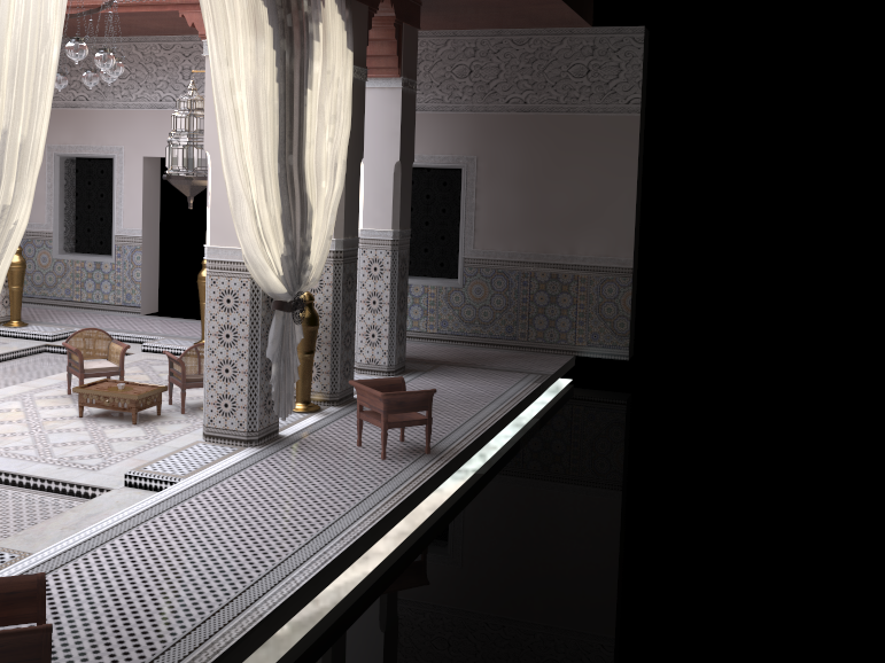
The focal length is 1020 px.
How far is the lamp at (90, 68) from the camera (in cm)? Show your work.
Edges: (93, 15), (88, 90)
True size ≈ 35.1 cm
Size in pixels = √((93 - 88)² + (90 - 15)²) = 75 px
Distance from the camera = focal length × true size / size in pixels = 1020 × 35.1 / 75 = 477.4 cm
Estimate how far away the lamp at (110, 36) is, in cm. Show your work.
Edges: (106, 11), (111, 84)
True size ≈ 32.5 cm
Size in pixels = √((111 - 106)² + (84 - 11)²) = 73 px
Distance from the camera = focal length × true size / size in pixels = 1020 × 32.5 / 73 = 454.1 cm
